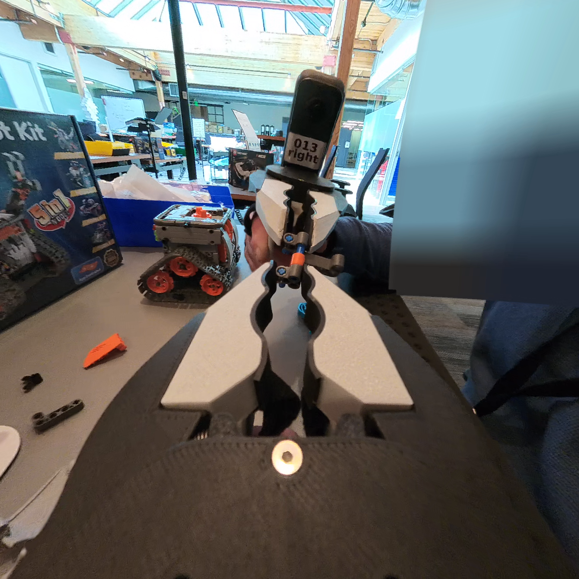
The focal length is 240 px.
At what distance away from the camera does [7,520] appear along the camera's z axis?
15.1 centimetres

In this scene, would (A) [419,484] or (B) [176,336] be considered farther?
(B) [176,336]

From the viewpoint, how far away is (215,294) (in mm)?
372

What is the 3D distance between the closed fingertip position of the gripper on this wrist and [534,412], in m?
0.251

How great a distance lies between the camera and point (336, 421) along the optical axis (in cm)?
7.3

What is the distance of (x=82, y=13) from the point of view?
189.04 inches

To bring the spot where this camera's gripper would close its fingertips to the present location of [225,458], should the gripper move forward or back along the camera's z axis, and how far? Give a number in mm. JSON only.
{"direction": "back", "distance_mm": 103}

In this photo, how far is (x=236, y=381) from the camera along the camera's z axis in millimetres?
68

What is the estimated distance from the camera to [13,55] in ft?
15.902

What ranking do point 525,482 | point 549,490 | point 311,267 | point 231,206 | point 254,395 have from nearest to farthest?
point 254,395 < point 311,267 < point 549,490 < point 525,482 < point 231,206

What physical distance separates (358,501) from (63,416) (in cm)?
27.1

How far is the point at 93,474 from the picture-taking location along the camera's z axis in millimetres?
50

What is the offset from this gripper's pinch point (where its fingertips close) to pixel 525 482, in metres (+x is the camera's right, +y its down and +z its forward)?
(0.191, 0.172, 0.045)

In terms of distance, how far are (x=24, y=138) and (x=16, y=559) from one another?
39.7cm

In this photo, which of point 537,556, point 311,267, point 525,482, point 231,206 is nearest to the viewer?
point 537,556

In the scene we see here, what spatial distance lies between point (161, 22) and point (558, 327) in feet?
24.156

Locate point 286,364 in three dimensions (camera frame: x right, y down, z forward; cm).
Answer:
(-0.3, 8.7, 28.2)

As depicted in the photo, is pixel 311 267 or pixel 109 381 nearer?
pixel 311 267

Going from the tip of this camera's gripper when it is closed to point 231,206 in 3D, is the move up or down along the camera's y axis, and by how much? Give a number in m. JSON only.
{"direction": "up", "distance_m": 0.218}

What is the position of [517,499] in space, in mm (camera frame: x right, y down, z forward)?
(158, 145, 168)

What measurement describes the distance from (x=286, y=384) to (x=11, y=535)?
0.196 metres

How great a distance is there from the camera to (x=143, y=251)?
1.665 ft

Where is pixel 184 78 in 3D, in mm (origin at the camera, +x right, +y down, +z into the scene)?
(-539, -1077, 1242)

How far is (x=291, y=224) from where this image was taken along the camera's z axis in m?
0.237

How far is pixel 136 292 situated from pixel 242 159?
1689 mm

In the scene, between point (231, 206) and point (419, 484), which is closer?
point (419, 484)

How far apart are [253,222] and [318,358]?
0.163 m
